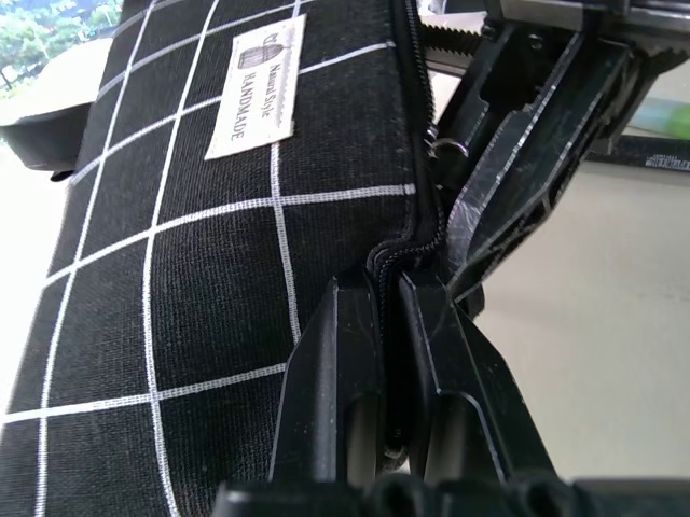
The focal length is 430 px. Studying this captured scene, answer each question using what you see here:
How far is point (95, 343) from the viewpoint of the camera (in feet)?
0.352

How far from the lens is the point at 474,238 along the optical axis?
0.092 metres

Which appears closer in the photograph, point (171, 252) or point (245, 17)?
point (171, 252)

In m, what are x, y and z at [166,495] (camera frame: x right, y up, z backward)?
(-0.038, -0.051, -0.091)

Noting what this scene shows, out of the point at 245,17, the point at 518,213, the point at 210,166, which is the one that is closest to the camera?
the point at 518,213

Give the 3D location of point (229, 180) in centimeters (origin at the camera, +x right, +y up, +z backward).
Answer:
(-3.0, 2.1, -11.0)

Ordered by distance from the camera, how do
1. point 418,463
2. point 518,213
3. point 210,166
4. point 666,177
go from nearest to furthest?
1. point 418,463
2. point 518,213
3. point 210,166
4. point 666,177

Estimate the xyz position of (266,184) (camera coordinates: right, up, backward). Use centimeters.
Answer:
(-1.9, 1.9, -10.6)

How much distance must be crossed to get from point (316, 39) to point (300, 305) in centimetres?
7.8

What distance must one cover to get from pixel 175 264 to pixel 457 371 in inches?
2.89

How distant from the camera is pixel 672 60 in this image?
0.093m

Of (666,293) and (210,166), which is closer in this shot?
(210,166)

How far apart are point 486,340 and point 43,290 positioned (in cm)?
13.2

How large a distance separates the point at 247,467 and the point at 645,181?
0.263m

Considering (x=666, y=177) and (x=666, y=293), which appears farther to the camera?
(x=666, y=177)

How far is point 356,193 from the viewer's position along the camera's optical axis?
0.099 meters

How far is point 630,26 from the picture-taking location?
0.286 ft

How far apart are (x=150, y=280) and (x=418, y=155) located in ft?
0.237

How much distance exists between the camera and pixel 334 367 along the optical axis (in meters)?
0.064

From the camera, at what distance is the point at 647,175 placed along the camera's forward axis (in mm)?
246

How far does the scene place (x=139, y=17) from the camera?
0.165 m

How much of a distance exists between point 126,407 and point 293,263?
1.99 inches

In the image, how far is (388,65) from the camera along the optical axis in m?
0.110
